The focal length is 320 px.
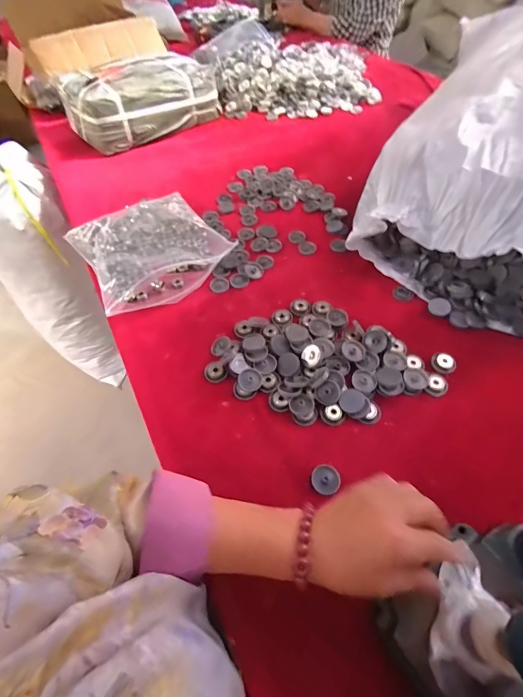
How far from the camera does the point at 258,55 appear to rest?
3.638 feet

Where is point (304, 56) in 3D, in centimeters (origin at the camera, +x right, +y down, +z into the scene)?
(17.3, -118.7, 131.9)

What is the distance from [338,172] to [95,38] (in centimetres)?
86.9

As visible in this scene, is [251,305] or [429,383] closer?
[429,383]

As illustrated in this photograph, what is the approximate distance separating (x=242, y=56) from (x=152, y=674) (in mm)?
1525

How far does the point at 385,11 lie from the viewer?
5.067ft

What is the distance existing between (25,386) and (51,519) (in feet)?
4.703

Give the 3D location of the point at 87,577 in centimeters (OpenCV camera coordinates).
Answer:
(-12.7, 16.7, 23.6)

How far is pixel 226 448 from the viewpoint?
41.2cm

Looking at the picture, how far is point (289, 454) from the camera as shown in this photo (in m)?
0.407

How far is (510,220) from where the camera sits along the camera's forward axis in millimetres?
527

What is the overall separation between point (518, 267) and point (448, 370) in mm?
223

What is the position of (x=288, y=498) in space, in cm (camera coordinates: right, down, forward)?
(3.1, 17.1, 37.0)

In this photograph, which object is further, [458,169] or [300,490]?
[458,169]

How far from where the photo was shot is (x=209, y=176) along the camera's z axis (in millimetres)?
823

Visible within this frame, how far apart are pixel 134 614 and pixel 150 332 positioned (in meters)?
0.358

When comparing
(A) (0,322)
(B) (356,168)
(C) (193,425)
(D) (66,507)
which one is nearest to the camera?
(D) (66,507)

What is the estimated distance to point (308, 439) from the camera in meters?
0.420

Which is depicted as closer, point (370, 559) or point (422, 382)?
point (370, 559)

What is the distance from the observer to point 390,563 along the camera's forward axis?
0.828ft

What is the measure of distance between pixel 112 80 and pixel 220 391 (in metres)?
0.889

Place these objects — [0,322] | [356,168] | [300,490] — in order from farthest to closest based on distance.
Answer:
[0,322]
[356,168]
[300,490]

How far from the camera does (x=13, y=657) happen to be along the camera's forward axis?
0.492 feet
